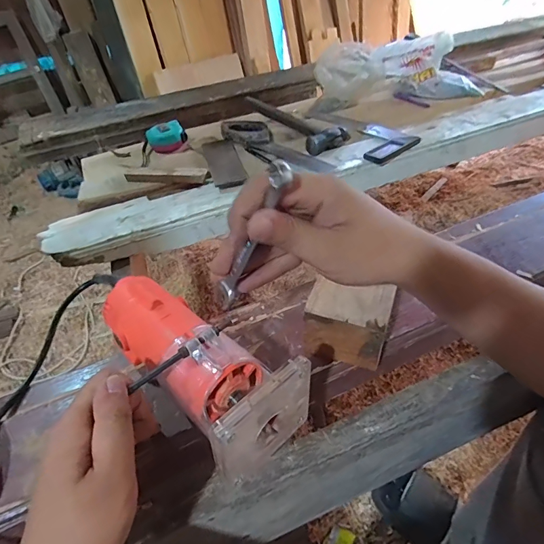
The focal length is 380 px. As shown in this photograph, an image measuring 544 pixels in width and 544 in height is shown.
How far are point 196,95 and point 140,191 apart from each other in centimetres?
49.5

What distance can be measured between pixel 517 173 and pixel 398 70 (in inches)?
30.75

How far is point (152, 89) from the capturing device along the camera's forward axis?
1643 millimetres

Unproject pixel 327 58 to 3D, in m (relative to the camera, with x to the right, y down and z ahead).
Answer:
(0.135, -0.515, 0.911)

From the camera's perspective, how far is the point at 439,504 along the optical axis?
2.295 feet

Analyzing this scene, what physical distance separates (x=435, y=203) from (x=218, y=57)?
1228 millimetres

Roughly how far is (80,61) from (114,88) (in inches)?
6.70

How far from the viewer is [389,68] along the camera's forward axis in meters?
0.868

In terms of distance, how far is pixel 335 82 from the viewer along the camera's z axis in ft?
2.875

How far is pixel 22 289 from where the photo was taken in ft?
4.301

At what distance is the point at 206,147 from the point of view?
2.593ft

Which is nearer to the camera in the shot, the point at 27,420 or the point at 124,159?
the point at 27,420

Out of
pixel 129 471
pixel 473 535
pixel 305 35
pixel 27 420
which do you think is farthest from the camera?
pixel 305 35

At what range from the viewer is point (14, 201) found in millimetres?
1693

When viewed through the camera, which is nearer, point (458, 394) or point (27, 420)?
point (27, 420)

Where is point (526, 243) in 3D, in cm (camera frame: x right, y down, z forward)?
(30.9, -3.5, 45.9)

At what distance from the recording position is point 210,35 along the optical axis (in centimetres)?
172.8

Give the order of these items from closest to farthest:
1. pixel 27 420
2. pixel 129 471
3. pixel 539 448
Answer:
pixel 129 471
pixel 27 420
pixel 539 448

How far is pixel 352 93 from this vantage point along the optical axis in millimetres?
872

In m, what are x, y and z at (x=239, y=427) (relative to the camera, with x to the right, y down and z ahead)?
(-0.021, 0.102, 0.246)

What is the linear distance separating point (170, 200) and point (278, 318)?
35.6 cm

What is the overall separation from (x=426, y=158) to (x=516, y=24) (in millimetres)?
1085

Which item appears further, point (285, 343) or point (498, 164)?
point (498, 164)
